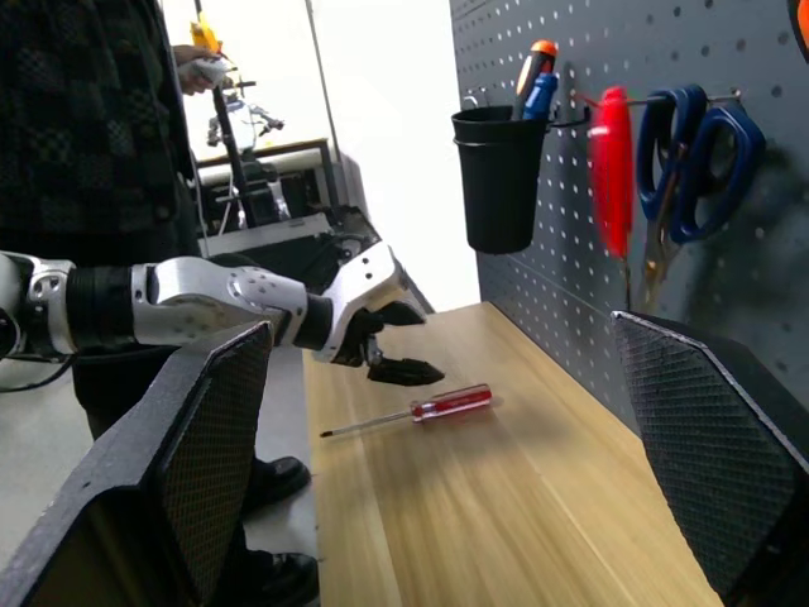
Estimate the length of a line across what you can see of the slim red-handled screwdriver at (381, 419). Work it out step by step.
True size: about 18.9 cm
Endpoints: (321, 434), (491, 393)
Size in pixels = sqrt((491 - 321)^2 + (434 - 393)^2) = 175 px
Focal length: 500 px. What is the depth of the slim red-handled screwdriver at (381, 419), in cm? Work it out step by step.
Depth = focal length * true size / size in pixels = 500 * 18.9 / 175 = 54.0 cm
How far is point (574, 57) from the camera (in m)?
0.40
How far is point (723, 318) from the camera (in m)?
0.30
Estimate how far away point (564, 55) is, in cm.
41.4
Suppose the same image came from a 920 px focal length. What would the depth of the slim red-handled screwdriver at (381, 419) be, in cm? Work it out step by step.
Depth = focal length * true size / size in pixels = 920 * 18.9 / 175 = 99.4 cm
